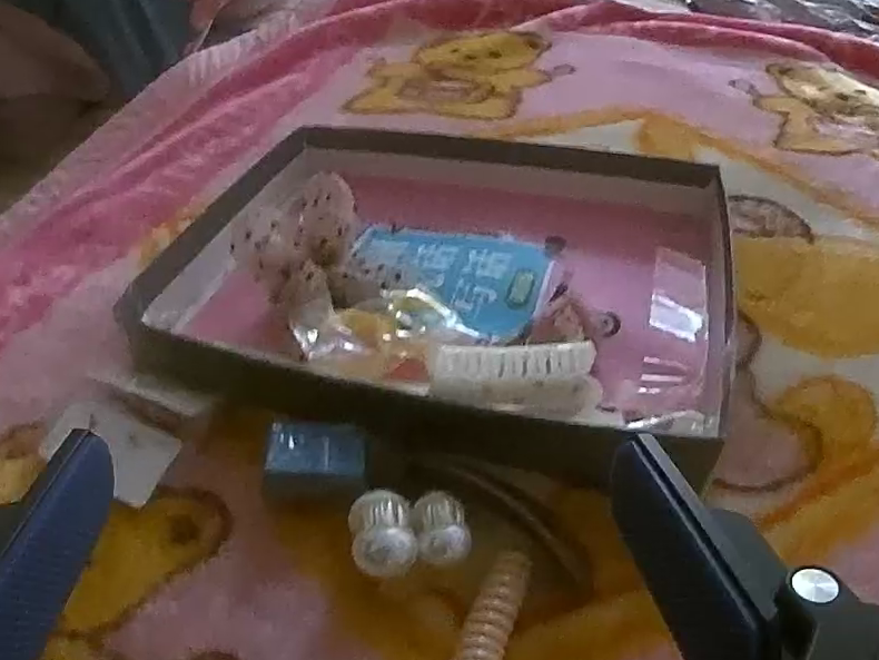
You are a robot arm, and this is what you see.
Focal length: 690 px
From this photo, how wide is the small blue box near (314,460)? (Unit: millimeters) Something like 42 mm.
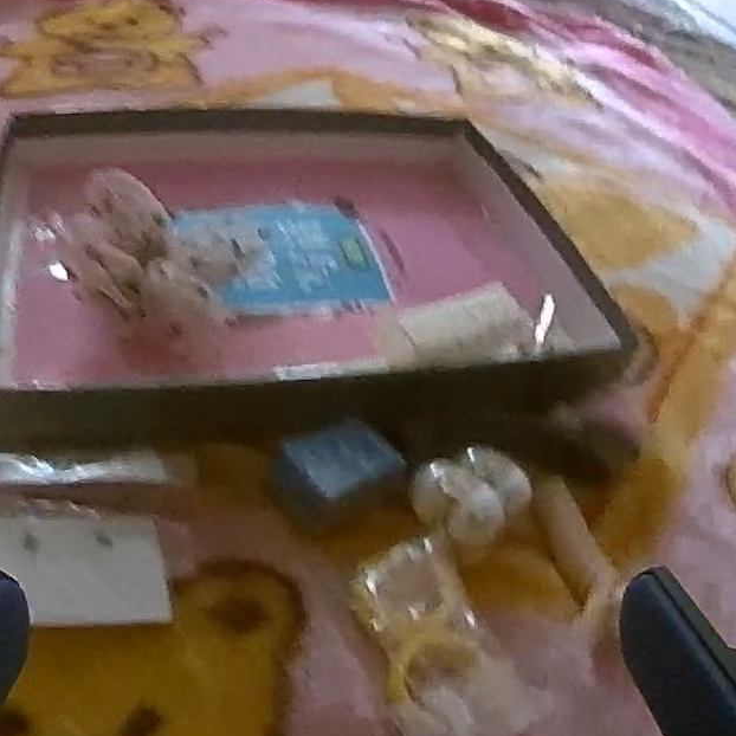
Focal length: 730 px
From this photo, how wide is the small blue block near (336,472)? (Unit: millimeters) Something like 34 mm.
